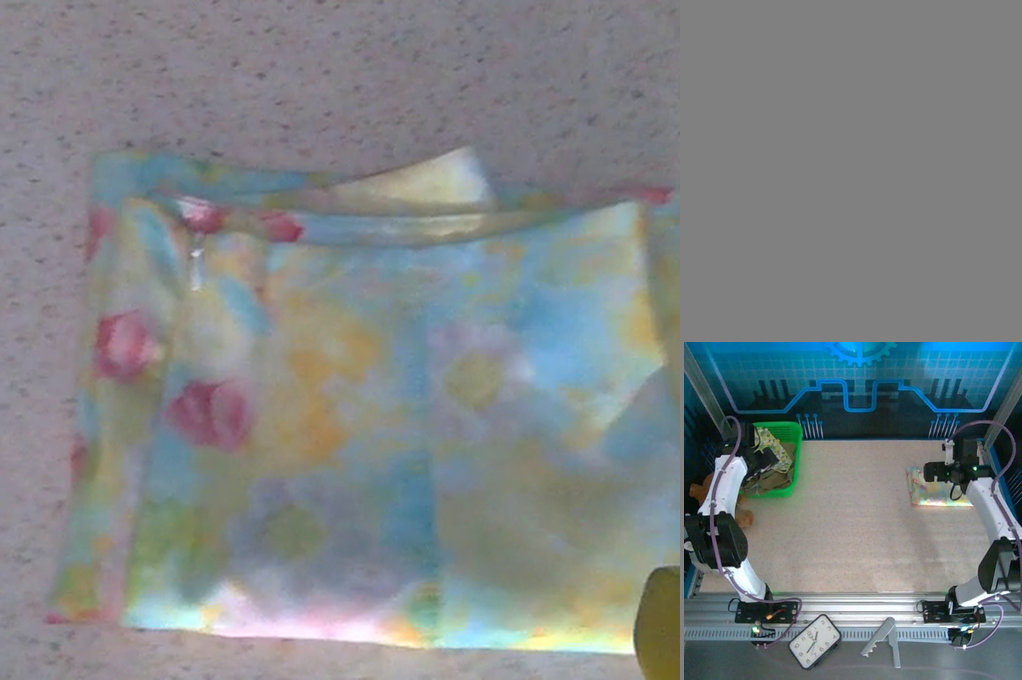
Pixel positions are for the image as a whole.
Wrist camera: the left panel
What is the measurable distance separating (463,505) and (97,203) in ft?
0.63

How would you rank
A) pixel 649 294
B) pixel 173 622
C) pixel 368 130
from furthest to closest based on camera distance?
1. pixel 368 130
2. pixel 649 294
3. pixel 173 622

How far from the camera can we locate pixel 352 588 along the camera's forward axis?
0.26 meters

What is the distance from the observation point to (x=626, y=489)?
0.910 ft

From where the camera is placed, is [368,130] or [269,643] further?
[368,130]

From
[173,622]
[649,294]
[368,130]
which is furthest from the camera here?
[368,130]

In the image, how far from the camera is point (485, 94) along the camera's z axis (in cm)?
35.3

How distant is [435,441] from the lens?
283 mm

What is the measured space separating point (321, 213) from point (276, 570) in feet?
0.47

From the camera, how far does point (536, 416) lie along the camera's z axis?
28.7cm

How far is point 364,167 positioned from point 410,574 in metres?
0.18

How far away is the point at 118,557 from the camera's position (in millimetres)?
246

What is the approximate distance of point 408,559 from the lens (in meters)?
0.26

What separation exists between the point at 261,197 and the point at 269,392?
3.38 inches

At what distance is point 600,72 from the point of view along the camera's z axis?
0.36 meters

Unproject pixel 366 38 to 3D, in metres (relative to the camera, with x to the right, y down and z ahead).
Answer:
(0.012, -0.146, 0.357)

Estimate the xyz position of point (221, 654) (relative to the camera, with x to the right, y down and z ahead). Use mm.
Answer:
(-45, 119, 273)

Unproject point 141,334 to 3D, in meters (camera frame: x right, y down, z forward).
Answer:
(-0.075, -0.002, 0.270)

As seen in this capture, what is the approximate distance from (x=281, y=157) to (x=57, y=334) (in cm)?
12.8

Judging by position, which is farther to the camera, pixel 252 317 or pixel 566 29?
pixel 566 29

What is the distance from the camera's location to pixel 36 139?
0.33m

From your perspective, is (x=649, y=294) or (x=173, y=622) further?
(x=649, y=294)

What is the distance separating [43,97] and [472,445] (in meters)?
0.25
